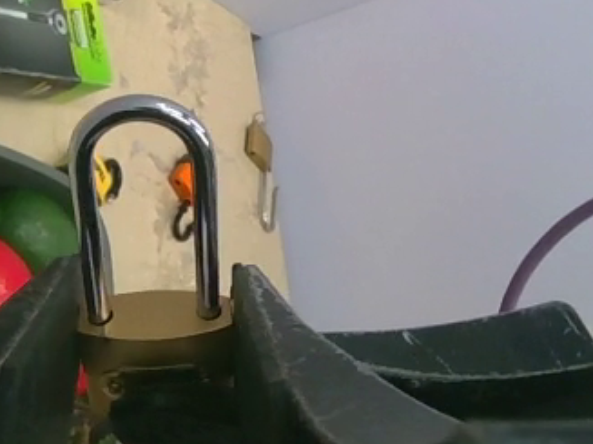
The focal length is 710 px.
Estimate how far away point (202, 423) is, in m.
0.136
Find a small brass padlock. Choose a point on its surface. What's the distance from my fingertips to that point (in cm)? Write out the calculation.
Where the fingertips would meet: at (155, 271), depth ≈ 14.8 cm
Small brass padlock: at (149, 334), depth ≈ 12.9 cm
Forward = object depth - fingertip depth = 12.9 - 14.8 = -1.9 cm
Right of the fingertips ≈ 0.0 cm
Down from the fingertips ≈ 0.8 cm
Distance = √(forward² + right² + down²) = √((-1.9)² + 0.0² + 0.8²) = 2.1 cm
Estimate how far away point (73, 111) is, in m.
0.646
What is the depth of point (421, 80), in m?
0.967
